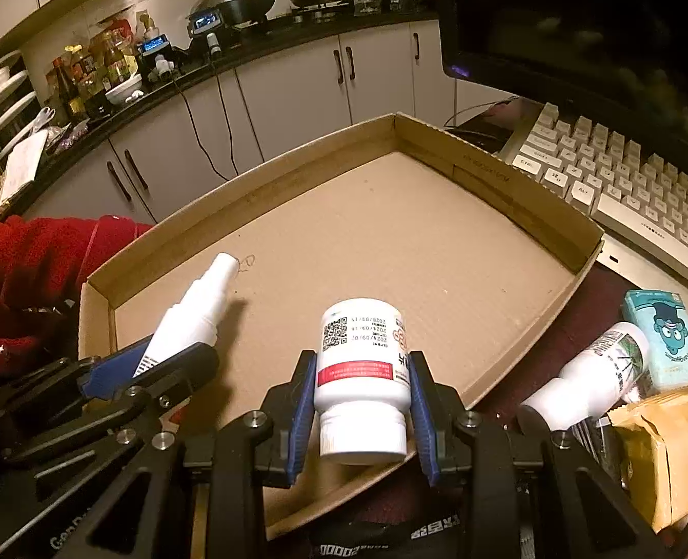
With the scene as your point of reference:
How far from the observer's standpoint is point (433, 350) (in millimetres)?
156

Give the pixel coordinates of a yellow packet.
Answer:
[658, 453]

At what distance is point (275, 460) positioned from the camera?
6.8cm

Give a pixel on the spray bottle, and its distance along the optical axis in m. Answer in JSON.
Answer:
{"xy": [197, 312], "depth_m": 0.139}

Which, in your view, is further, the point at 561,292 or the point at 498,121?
the point at 498,121

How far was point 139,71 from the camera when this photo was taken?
23.78 inches

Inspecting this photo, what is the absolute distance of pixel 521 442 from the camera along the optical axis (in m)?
0.069

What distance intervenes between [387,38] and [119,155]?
99.5 centimetres

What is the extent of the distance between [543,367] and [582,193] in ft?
0.447

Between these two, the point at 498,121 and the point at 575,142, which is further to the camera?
the point at 498,121

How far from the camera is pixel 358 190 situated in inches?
9.62

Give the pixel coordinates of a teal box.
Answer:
(668, 340)

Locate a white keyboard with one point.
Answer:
(663, 206)

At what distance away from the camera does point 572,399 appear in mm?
102

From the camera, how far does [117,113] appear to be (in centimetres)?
53.5

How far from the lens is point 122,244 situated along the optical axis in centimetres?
33.2

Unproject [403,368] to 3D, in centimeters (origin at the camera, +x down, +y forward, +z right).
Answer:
(3.1, 10.6, 2.1)

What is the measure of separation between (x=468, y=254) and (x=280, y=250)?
0.413ft

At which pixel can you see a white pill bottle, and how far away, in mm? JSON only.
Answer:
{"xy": [363, 371], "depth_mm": 99}

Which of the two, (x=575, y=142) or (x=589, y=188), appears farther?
(x=575, y=142)

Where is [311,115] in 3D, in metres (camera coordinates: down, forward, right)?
(-0.545, 0.947, -0.114)

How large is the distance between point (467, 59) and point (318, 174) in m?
0.208
